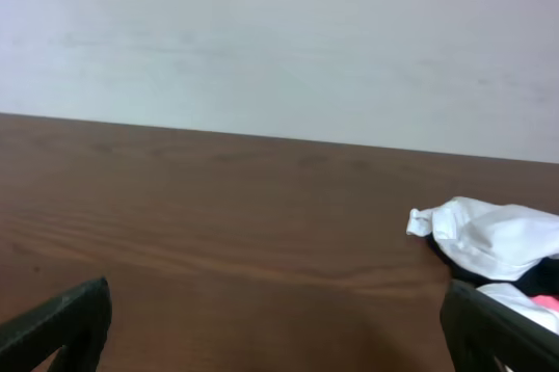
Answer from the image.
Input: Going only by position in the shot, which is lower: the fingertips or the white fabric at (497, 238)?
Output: The fingertips.
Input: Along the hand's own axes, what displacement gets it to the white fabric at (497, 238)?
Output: 7.7 inches right, 3.8 inches down and 7.1 inches forward.
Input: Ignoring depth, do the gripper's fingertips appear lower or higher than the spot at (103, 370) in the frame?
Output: Higher.
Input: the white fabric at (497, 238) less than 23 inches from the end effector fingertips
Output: Yes.
